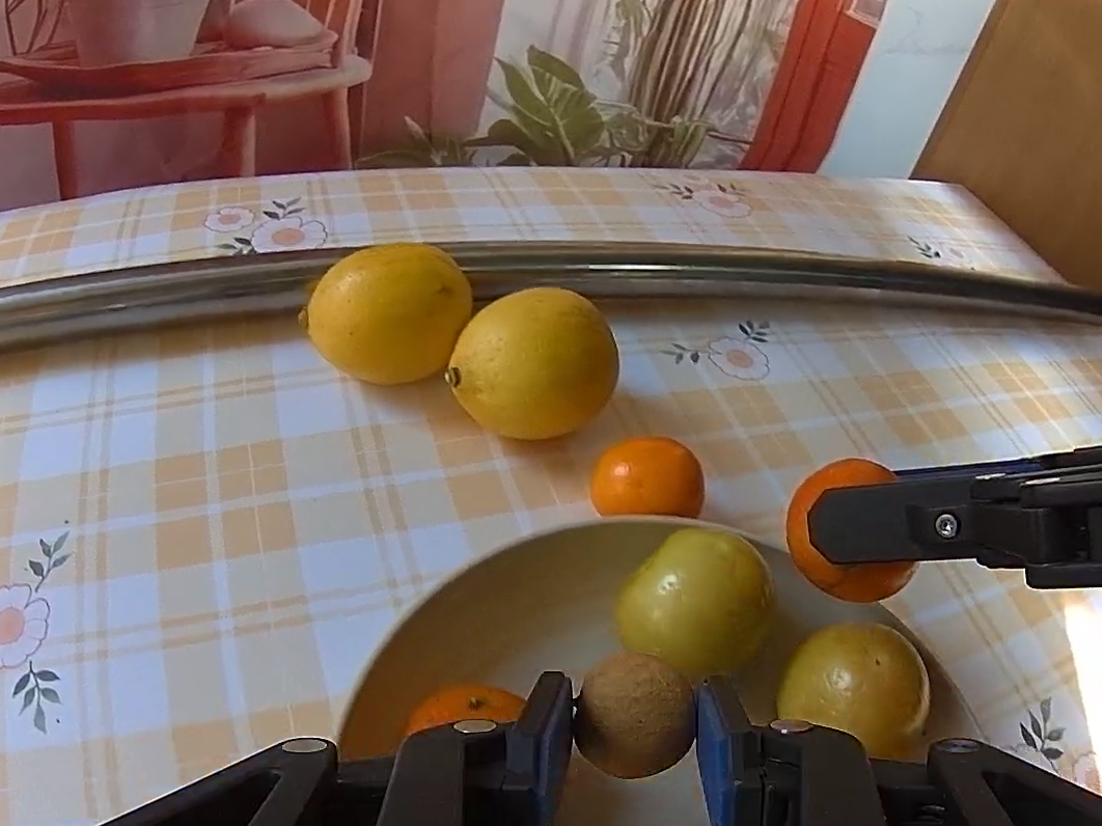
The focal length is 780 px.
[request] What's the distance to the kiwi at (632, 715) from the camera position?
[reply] 5.4 inches
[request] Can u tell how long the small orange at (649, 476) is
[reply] 1.5 inches
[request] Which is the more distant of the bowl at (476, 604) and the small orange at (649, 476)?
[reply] the small orange
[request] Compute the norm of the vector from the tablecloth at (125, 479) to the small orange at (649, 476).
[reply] 7.4 inches
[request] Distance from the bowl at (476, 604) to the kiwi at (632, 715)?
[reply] 3.7 inches
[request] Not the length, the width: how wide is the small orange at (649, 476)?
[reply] 1.1 inches
